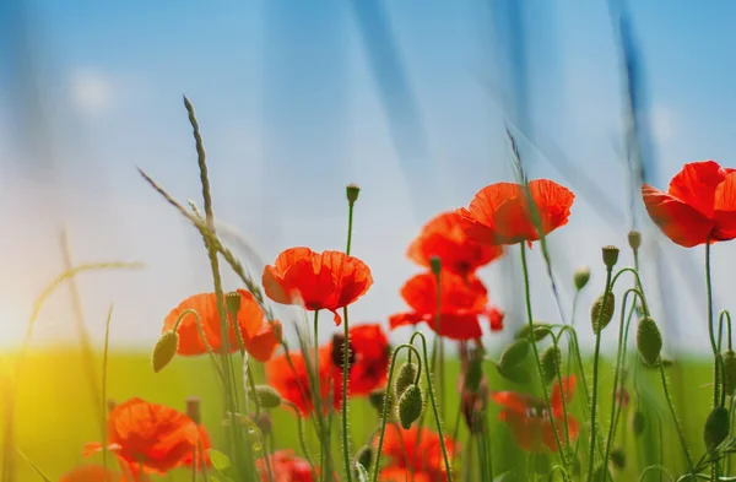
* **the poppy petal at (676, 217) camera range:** 83.0cm
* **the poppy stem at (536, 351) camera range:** 72.2cm
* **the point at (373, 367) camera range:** 112.4cm
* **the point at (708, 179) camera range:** 86.5cm
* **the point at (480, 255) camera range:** 112.0cm
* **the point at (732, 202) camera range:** 84.7cm
